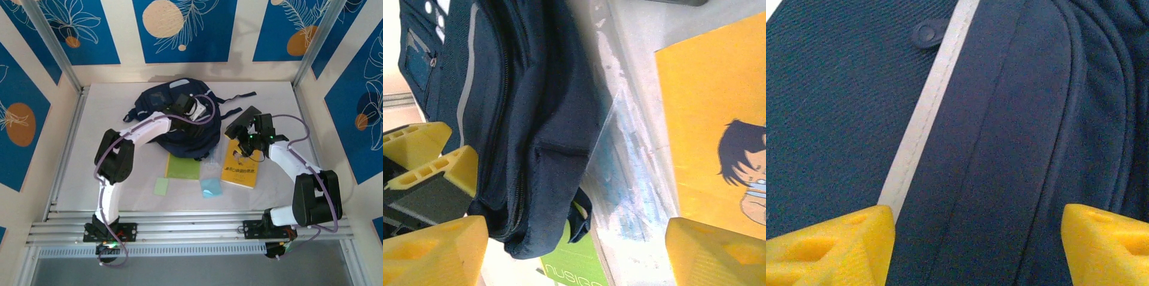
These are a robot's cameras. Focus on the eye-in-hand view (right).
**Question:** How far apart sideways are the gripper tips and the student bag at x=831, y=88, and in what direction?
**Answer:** left 2.6 inches

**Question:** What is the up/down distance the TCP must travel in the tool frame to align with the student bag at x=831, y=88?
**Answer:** up 1.1 inches

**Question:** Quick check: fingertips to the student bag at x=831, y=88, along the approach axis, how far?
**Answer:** 1.9 inches

